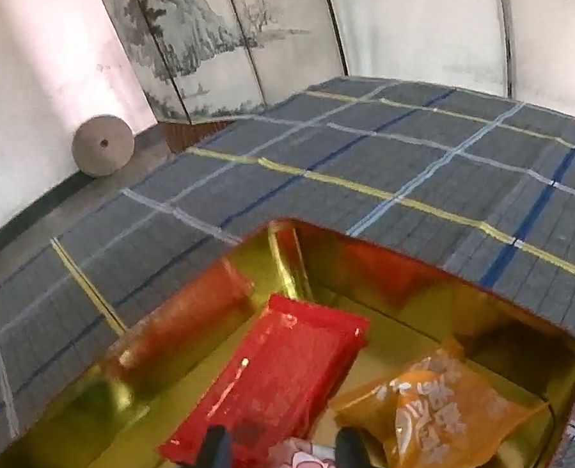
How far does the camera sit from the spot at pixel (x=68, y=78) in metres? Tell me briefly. 2.42 m, roughly.
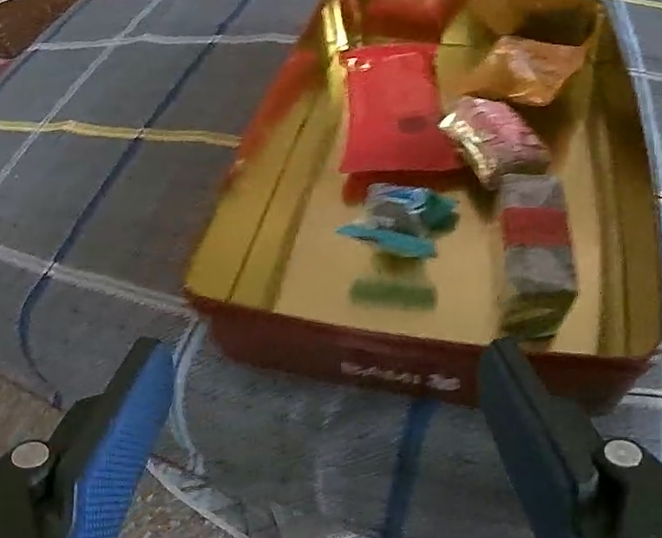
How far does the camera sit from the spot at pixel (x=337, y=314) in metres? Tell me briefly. 0.23 m, roughly.
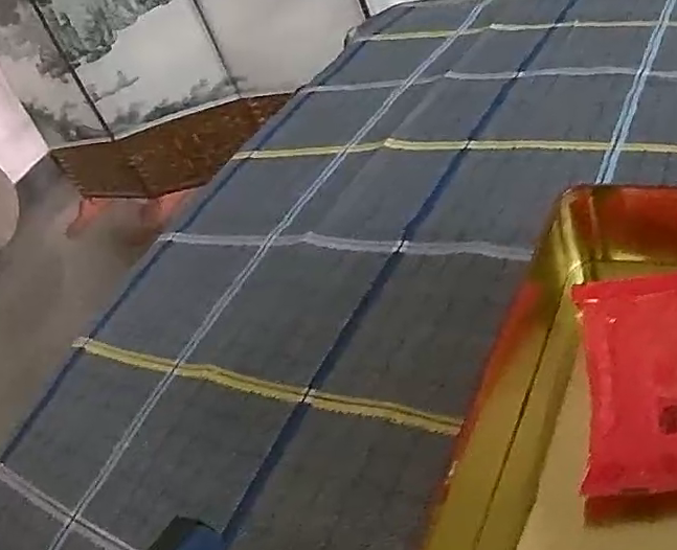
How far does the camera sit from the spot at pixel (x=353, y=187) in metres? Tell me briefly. 0.45 m, roughly.
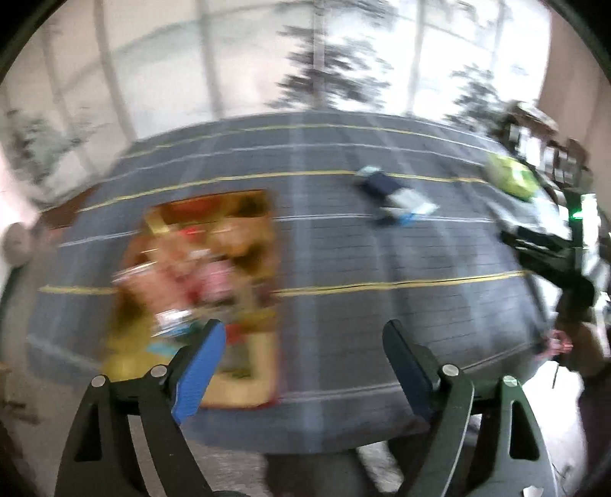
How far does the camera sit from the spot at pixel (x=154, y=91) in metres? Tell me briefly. 0.73 m, roughly.
